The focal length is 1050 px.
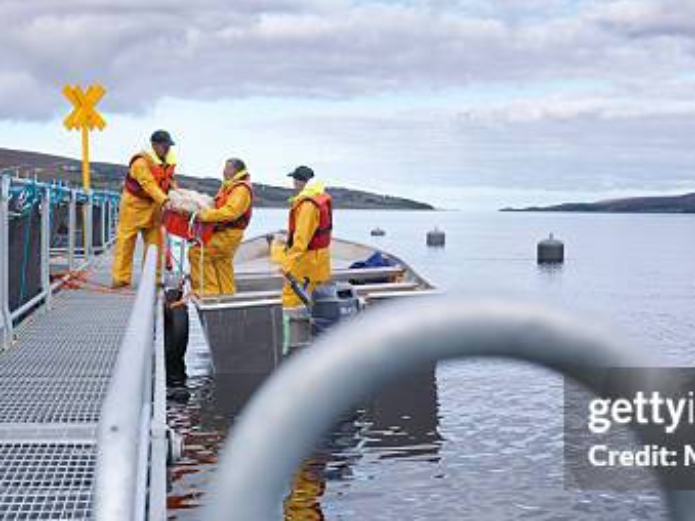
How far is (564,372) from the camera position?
3.55ft

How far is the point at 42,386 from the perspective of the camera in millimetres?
8967

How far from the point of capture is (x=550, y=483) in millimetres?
12741

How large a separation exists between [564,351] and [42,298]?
13.9 metres

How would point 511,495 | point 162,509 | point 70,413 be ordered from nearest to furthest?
1. point 162,509
2. point 70,413
3. point 511,495

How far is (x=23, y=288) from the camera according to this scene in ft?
43.1

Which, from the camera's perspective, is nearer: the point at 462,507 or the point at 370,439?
the point at 462,507

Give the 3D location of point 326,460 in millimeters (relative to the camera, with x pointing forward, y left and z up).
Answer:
(13266, 250, -2511)

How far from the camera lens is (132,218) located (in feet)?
47.9

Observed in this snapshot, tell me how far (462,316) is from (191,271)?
555 inches

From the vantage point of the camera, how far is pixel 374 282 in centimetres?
1848

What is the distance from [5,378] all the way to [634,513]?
6.66 meters

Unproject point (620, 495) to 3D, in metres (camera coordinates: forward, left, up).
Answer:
(12.01, -3.18, -2.74)

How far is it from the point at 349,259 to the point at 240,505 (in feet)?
75.4

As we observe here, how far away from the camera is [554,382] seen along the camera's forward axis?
66.8 feet

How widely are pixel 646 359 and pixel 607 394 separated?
0.20 ft

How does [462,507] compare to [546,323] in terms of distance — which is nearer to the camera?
[546,323]

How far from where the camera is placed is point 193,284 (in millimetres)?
15453

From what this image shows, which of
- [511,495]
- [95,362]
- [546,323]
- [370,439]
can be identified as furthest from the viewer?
[370,439]

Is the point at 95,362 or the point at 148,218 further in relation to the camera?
the point at 148,218

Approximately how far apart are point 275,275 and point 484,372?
5.12 metres

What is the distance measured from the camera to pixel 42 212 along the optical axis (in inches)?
554

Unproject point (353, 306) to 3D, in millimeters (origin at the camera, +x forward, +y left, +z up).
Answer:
(13215, -84, -579)
